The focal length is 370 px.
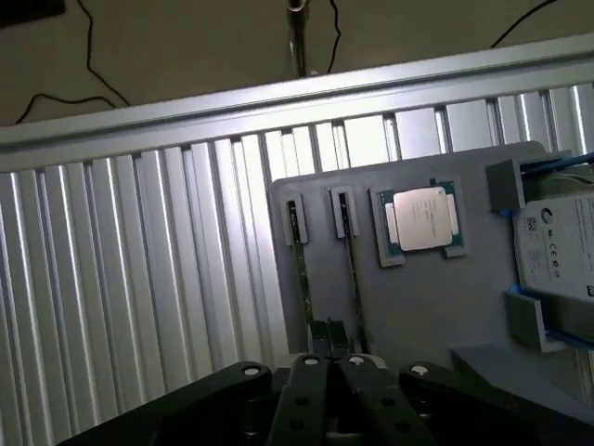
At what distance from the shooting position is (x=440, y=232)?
25.6cm

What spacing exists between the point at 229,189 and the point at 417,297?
0.164m

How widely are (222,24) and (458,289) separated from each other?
3.824ft

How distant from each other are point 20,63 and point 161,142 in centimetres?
129.3

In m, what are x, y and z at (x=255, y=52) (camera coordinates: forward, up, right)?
(1.133, 0.544, -0.127)

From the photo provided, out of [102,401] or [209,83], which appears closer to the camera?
[102,401]

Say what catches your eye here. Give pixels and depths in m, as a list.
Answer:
- square silver processor [422,218]: 0.256 m
- grey parts tray [436,308]: 0.269 m
- hard drive [557,245]: 0.217 m
- slatted aluminium table [140,280]: 0.285 m

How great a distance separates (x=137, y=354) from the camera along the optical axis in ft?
0.932

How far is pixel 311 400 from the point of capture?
85 millimetres

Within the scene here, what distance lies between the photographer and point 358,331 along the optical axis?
26.9 cm

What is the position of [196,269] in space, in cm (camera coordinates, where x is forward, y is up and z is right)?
(28.4, -3.3, -7.8)

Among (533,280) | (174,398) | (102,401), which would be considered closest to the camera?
(174,398)

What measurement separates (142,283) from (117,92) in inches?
43.02

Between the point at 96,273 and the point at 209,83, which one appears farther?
the point at 209,83

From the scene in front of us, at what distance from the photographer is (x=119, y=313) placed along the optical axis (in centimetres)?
28.6

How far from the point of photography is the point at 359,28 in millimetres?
1093

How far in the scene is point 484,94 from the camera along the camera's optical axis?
277 millimetres

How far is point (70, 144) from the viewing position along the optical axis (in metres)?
0.289
